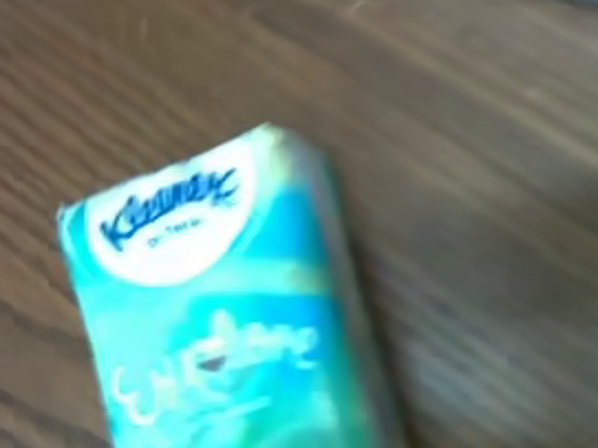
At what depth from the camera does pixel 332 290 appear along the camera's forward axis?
0.138m

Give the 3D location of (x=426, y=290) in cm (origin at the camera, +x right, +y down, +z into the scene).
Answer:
(2.7, 1.4, 14.8)

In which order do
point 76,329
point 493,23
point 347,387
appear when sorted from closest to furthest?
point 347,387 < point 493,23 < point 76,329

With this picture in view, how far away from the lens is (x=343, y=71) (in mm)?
163

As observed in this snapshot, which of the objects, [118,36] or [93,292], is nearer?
[93,292]

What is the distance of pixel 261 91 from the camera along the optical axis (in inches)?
6.68

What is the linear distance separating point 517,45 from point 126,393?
0.106 m

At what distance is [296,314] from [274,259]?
11 mm

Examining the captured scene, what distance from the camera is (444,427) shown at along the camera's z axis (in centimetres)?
14.3

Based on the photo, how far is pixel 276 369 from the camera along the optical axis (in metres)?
0.132

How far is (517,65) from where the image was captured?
15.0 cm

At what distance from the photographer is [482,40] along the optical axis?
0.503 feet

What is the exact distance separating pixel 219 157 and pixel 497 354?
6.8 cm

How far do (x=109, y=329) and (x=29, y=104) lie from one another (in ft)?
0.244

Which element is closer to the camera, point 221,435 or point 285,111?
point 221,435

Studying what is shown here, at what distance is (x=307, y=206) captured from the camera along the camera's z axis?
13.9 centimetres

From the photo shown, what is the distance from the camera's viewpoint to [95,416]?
0.170 metres

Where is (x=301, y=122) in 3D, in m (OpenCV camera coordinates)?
(0.001, -0.023, 0.165)

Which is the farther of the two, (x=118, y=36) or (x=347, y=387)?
(x=118, y=36)

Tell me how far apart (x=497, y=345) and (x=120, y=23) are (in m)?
0.119

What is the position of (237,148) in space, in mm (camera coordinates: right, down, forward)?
(-11, -14, 141)

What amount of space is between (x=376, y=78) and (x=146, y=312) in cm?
7.0

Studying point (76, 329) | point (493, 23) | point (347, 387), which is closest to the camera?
point (347, 387)
